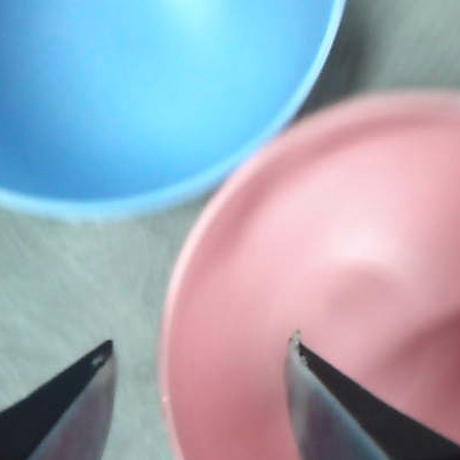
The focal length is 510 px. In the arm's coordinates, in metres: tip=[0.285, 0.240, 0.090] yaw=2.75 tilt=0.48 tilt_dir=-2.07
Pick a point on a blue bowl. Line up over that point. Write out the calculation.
Blue bowl: pixel (83, 98)
Going straight down, the gripper lands at: (197, 345)
Offset right in the image ≈ -0.044 m
Offset up in the image ≈ 0.093 m
Image right, in the arm's axes = (cos(yaw), sin(yaw)) = (cos(2.75), sin(2.75)) = (-0.924, 0.382)
Image up, in the arm's axes = (-sin(yaw), cos(yaw)) = (-0.382, -0.924)
Move = offset right * image right + offset up * image up = -0.044 * (-0.924, 0.382) + 0.093 * (-0.382, -0.924) = (0.005, -0.103) m
Target = tip + move = (0.285, 0.240) + (0.005, -0.103) = (0.290, 0.137) m
Distance to move = sqrt(0.005^2 + (-0.103)^2) = 0.103 m
Lined up before the move (within 0.02 m)? 0.103 >= 0.02, so no
